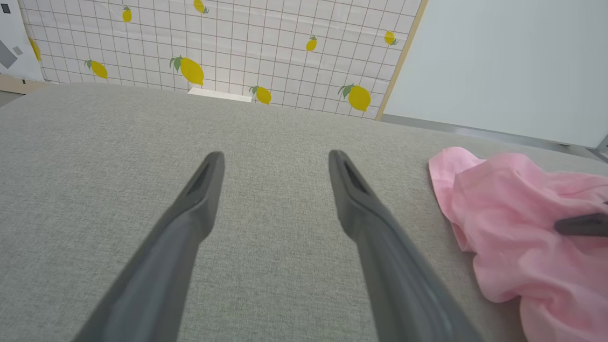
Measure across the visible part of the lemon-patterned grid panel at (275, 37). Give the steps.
True span ~ 123.3 cm
Endpoints: (29, 37), (409, 37)
Span in pixels = 409 - 29 = 380 px
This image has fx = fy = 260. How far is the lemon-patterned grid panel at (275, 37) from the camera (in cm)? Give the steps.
Distance = focal length * true span / span in pixels = 260 * 123.3 / 380 = 84.4 cm
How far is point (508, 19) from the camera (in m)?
0.84
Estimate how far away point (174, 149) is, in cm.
27.8
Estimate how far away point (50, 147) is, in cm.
26.0
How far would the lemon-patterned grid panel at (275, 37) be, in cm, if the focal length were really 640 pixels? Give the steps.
Distance = focal length * true span / span in pixels = 640 * 123.3 / 380 = 207.7 cm
